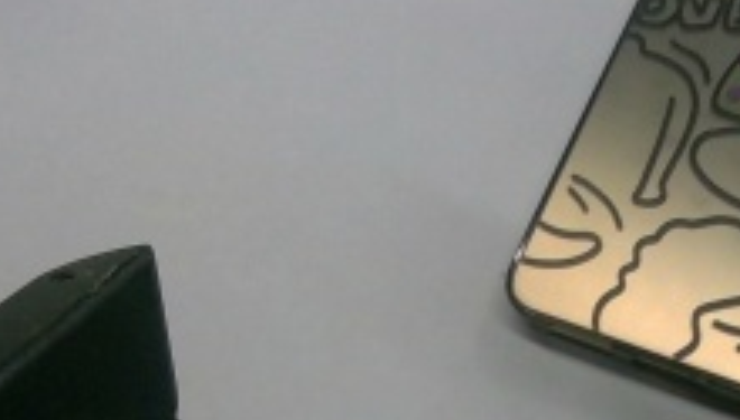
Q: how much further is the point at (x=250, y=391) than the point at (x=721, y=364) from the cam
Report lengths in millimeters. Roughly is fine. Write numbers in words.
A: forty-eight millimetres
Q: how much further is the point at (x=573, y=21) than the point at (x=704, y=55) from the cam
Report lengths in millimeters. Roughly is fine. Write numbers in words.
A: thirty-four millimetres
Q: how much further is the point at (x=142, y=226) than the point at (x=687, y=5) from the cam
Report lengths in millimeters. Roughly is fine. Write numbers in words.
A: forty-six millimetres
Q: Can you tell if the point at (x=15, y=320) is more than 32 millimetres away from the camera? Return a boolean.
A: true
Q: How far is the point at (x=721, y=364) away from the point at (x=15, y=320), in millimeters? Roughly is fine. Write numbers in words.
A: one hundred nineteen millimetres
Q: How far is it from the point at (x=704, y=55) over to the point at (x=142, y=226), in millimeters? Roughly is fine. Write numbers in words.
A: one hundred fifty-nine millimetres
